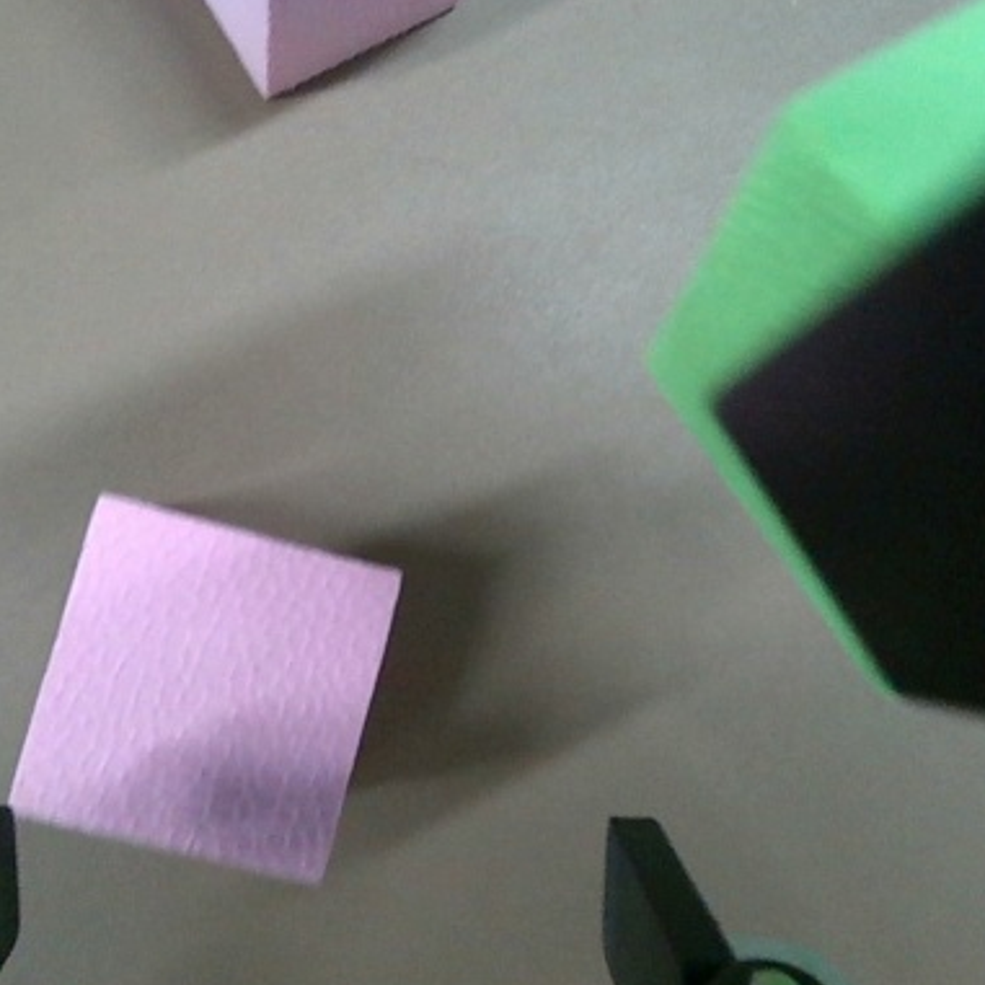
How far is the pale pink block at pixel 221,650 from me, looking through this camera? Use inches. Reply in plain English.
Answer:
The distance between the camera and the pale pink block at pixel 221,650 comes out to 7.2 in.
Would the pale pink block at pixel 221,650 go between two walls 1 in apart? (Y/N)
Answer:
N
